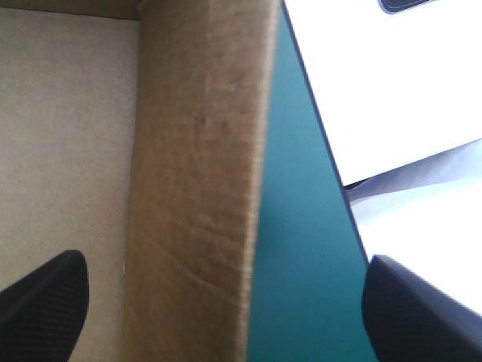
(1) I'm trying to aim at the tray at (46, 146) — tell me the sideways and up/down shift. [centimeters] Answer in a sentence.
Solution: 8.7 centimetres left and 1.8 centimetres up should do it.
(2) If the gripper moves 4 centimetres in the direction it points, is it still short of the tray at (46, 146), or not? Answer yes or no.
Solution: yes
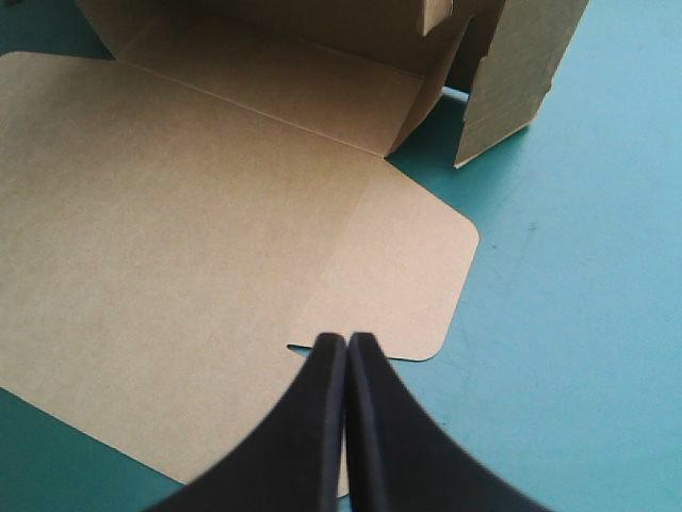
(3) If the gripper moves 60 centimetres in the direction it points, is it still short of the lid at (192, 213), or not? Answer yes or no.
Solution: no
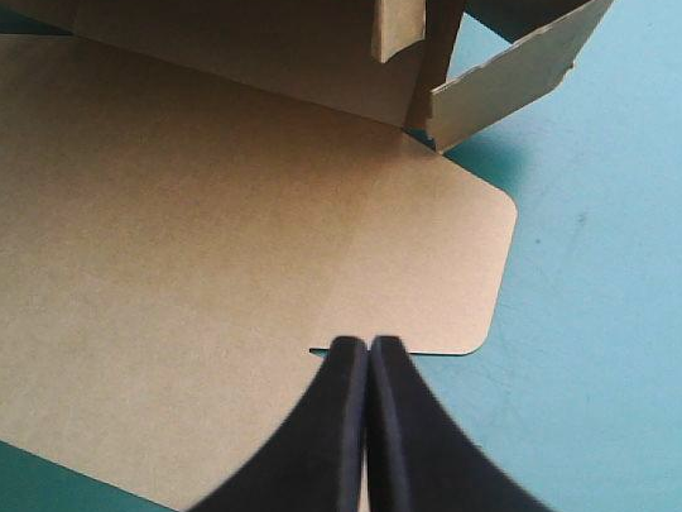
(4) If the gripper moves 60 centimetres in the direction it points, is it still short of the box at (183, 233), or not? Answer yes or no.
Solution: no
